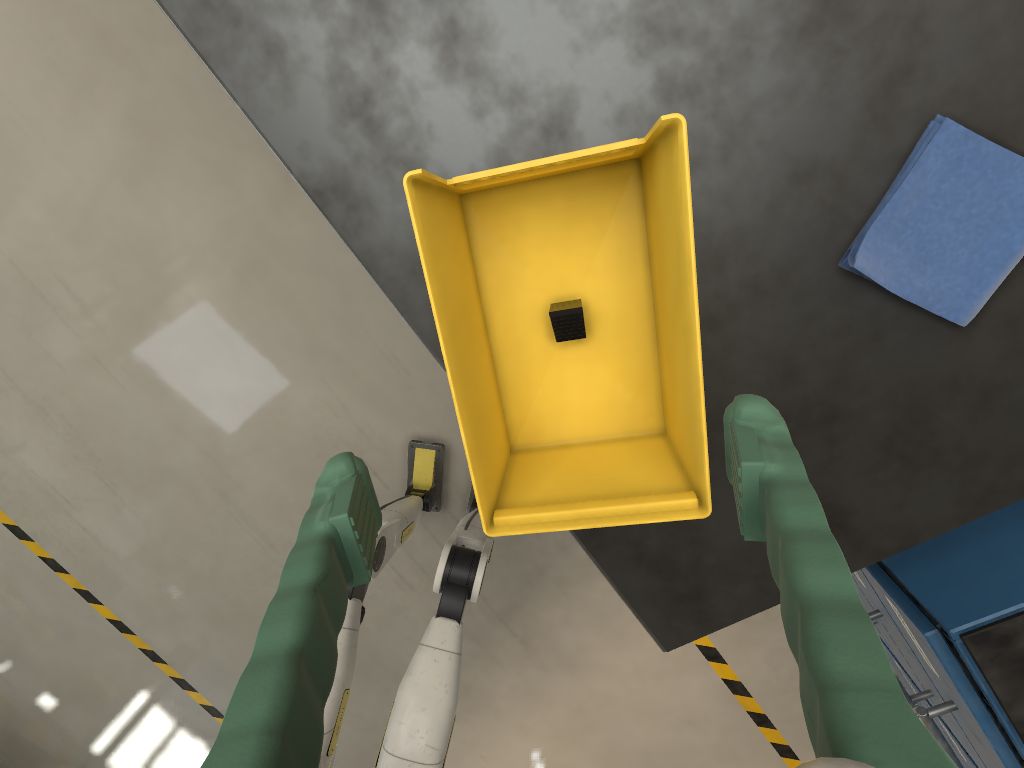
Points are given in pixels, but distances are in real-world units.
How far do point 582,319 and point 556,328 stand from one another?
24 millimetres

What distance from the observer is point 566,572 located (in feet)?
4.936

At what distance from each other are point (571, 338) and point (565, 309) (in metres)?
0.046

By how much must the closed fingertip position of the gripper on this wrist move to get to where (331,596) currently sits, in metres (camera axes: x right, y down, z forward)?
(-0.058, 0.026, -0.050)

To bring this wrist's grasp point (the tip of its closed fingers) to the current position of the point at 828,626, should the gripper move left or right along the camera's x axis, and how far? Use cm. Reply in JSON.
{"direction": "right", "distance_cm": 4.1}

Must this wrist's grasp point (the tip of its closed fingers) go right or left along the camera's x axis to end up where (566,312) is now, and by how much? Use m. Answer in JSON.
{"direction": "right", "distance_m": 0.029}

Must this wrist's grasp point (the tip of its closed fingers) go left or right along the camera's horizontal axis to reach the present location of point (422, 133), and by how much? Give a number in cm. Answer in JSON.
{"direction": "left", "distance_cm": 8.0}

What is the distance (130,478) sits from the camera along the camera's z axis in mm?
1576

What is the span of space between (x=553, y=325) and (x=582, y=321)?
0.074ft

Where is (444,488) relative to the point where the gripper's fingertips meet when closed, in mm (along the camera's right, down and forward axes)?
(-216, 289, 1282)

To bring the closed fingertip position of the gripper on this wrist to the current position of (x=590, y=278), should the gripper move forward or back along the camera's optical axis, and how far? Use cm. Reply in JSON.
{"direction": "forward", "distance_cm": 21.0}

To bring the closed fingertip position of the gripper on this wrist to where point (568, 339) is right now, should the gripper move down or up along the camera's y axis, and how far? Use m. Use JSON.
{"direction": "up", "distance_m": 0.066}

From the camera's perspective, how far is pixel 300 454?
4.837 ft

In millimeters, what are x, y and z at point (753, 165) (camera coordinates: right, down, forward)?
(176, -160, 350)

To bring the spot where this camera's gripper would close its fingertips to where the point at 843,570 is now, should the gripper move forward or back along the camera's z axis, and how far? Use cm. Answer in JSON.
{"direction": "back", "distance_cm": 8.5}

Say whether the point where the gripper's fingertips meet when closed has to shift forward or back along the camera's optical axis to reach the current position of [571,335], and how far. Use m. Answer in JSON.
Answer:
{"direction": "forward", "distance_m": 0.216}

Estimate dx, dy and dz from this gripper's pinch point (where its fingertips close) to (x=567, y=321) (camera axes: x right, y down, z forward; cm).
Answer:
(3.1, -7.7, 19.3)

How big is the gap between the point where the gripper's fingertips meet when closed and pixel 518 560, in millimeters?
1436

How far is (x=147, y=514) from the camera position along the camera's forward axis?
5.304 ft

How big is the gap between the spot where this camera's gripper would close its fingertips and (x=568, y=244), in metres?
0.249
